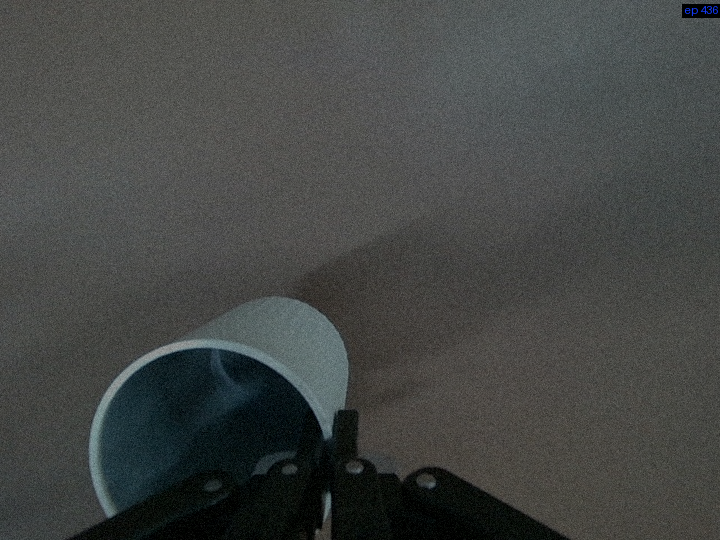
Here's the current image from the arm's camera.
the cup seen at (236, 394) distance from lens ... 22.4 cm
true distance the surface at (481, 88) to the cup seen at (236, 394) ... 22.2 cm
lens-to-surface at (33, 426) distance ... 31.2 cm
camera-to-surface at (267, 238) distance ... 28.0 cm
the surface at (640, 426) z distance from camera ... 29.7 cm
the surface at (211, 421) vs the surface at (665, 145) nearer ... the surface at (211, 421)
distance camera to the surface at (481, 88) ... 25.9 cm
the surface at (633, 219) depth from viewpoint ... 27.0 cm
